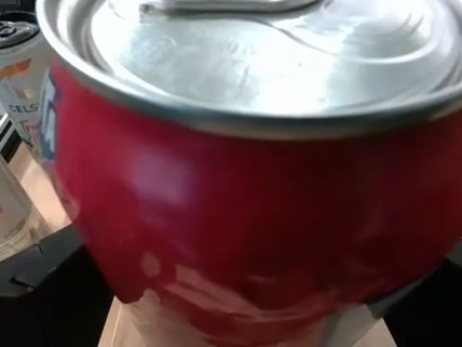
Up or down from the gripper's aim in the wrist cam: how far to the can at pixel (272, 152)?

Up 3.9 cm

